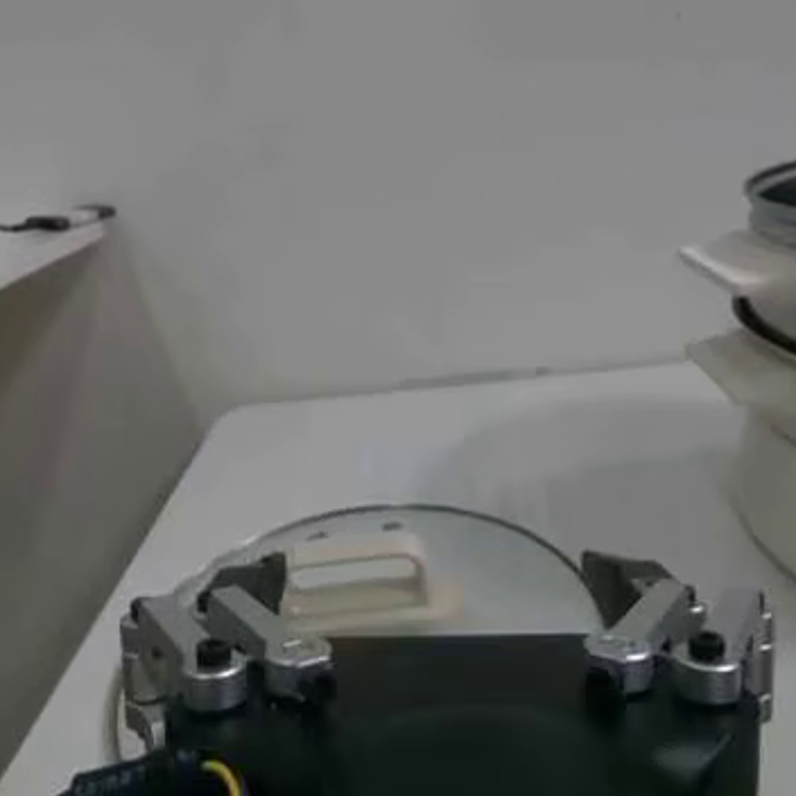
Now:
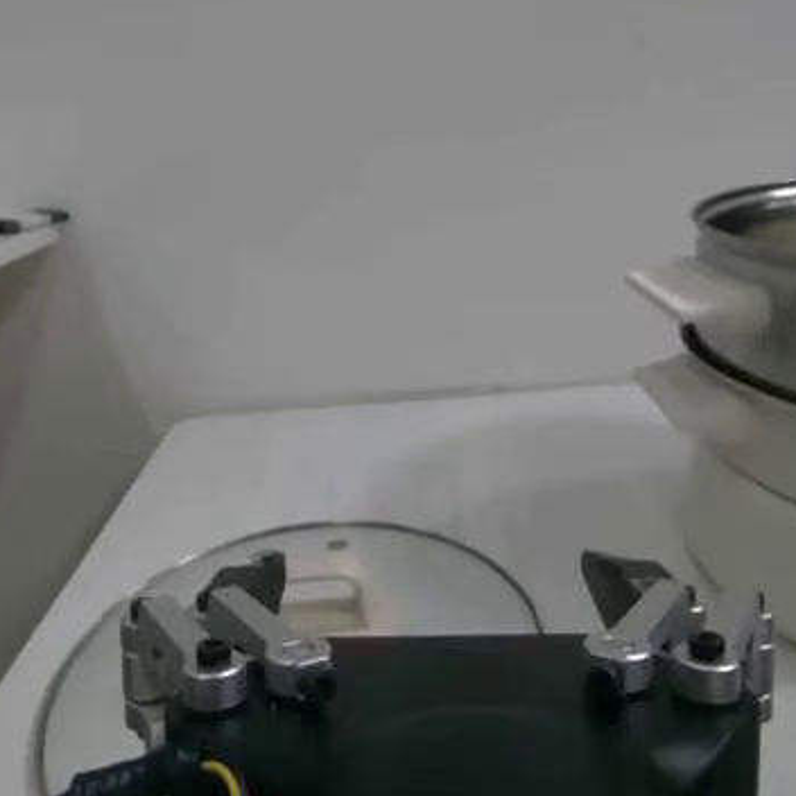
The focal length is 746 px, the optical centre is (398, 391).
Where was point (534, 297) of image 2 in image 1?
[578, 278]
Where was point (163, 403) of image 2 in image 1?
[211, 392]
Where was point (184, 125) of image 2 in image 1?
[226, 117]
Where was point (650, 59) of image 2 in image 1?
[692, 33]
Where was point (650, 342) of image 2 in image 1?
[702, 317]
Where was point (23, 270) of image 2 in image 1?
[75, 264]
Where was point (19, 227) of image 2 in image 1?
[69, 223]
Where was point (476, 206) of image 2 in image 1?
[517, 188]
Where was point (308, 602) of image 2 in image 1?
[366, 582]
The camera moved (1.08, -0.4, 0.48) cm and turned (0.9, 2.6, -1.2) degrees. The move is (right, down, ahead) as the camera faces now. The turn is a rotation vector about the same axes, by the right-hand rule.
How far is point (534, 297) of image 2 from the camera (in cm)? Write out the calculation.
Same point in image 1: (578, 278)
Lens distortion: small
With the camera's turn undone = (578, 278) rotated by (-0.9, -2.6, 1.2) degrees = (544, 294)
Disparity in x = 544 - 534 = 10 px
Pixels from centre = 544 - 398 = 146 px
Depth = (focal length · move right - pixels from centre · move ahead) / disparity = (746 · 1.08 - 146 · 0.48) / 10 = (805.68 - 70.08) / 10 = 735.6 / 10 = 73.6 cm
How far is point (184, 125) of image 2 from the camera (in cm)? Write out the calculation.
Same point in image 1: (226, 117)
Lens distortion: small
With the camera's turn undone = (226, 117) rotated by (-0.9, -2.6, 1.2) degrees = (197, 123)
Disparity in x = 197 - 184 = 13 px
Pixels from centre = 197 - 398 = -201 px
Depth = (focal length · move right - pixels from centre · move ahead) / disparity = (746 · 1.08 - (-201) · 0.48) / 13 = (805.68 - (-96.48)) / 13 = 902.16 / 13 = 69.4 cm
